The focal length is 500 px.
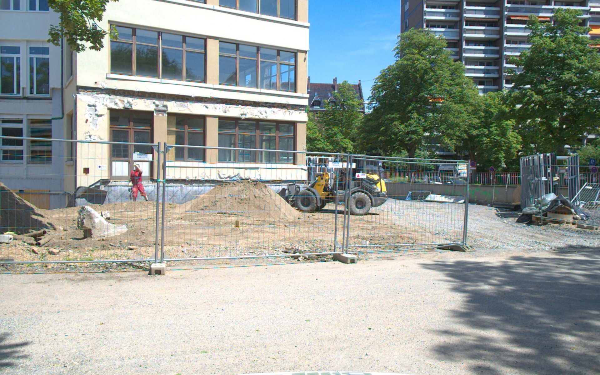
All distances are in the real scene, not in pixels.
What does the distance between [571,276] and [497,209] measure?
16.3m

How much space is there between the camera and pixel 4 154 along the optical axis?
1200 inches

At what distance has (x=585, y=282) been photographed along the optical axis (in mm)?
7951

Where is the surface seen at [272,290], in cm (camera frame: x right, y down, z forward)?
(-46, 144, 717)

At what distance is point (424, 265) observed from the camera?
939 cm

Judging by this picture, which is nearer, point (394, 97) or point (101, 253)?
point (101, 253)

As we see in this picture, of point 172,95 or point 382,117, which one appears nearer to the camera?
point 172,95

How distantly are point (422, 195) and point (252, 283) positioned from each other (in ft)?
95.5

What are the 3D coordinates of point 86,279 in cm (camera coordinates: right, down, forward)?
(-323, 134, 746)

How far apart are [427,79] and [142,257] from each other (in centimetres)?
3731

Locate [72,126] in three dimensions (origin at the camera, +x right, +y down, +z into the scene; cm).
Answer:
(-1341, -321, 2908)

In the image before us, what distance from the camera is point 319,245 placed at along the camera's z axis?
1186 centimetres

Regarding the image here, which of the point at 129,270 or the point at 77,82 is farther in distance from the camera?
the point at 77,82

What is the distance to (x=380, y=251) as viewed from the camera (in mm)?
10338

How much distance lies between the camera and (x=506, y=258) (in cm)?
1046

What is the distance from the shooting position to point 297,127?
103ft

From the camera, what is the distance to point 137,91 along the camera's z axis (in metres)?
26.3

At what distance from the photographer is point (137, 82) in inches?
1034

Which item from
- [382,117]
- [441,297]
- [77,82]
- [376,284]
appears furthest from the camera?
[382,117]

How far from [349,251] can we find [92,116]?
19.1m

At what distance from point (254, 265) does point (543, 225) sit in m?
12.4

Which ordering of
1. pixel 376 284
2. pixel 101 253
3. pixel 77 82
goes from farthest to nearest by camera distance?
pixel 77 82, pixel 101 253, pixel 376 284

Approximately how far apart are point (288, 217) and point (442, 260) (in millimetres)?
9536
